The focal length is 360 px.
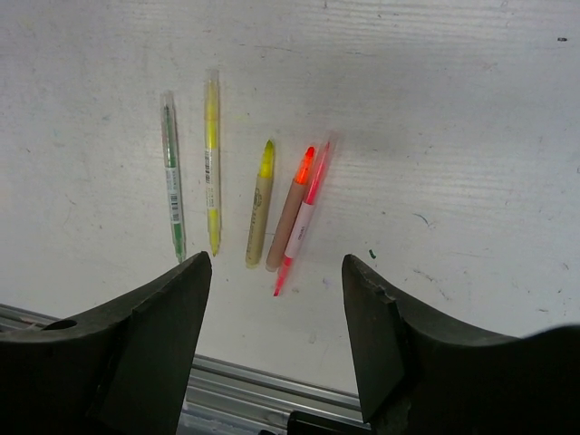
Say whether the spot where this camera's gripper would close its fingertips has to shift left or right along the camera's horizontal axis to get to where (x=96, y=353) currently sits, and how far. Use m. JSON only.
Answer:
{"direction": "left", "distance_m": 0.029}

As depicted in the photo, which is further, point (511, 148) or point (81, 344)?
point (511, 148)

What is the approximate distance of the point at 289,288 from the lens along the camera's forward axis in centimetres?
30.0

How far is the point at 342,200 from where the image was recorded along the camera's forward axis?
0.254 meters

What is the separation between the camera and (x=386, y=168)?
0.773 feet

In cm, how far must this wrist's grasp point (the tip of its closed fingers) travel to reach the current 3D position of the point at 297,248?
12.6

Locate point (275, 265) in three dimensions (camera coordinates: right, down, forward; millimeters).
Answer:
(-11, 35, 285)

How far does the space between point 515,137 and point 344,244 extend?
129 millimetres

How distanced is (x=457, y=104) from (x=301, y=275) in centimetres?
16.6

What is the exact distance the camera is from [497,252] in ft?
0.786

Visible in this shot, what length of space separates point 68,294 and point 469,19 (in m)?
0.436

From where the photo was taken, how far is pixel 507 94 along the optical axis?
0.655 ft

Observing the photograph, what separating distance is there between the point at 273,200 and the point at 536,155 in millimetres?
172

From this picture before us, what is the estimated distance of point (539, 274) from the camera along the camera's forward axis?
0.781ft

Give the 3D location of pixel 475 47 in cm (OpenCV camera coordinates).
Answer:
(10.3, -9.7, 19.4)

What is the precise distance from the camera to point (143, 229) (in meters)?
0.316

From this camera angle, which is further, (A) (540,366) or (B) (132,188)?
(B) (132,188)

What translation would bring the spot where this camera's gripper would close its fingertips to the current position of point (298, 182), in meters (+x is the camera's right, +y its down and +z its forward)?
(0.012, -0.045, 0.098)

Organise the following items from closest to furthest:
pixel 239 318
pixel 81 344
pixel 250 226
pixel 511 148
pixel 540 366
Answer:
1. pixel 540 366
2. pixel 81 344
3. pixel 511 148
4. pixel 250 226
5. pixel 239 318

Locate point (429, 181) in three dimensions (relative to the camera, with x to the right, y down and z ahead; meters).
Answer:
(0.091, -0.027, 0.232)

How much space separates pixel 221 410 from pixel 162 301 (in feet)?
1.207

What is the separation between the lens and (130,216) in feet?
1.028

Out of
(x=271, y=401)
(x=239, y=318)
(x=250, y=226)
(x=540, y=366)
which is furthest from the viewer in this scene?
(x=271, y=401)

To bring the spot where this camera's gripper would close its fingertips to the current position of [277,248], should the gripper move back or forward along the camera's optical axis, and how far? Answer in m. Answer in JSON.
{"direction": "forward", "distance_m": 0.127}

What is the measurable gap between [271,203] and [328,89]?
0.092 meters

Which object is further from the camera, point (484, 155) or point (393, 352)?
point (484, 155)

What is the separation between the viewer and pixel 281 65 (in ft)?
0.741
